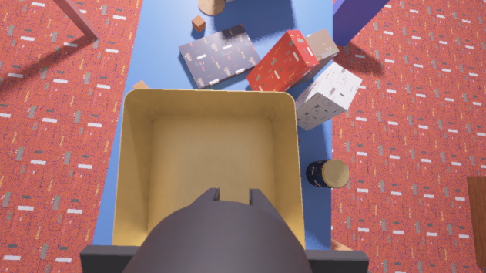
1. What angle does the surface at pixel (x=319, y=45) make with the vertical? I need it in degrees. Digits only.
90
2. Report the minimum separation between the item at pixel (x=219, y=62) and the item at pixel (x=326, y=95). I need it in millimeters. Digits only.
151
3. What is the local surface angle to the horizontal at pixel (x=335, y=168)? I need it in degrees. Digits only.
0
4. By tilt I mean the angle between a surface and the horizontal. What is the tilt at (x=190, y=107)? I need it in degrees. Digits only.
90
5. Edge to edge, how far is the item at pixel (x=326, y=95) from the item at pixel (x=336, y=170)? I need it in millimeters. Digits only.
94
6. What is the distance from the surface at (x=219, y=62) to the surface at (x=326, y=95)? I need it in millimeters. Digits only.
341
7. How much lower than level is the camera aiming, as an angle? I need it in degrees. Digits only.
78
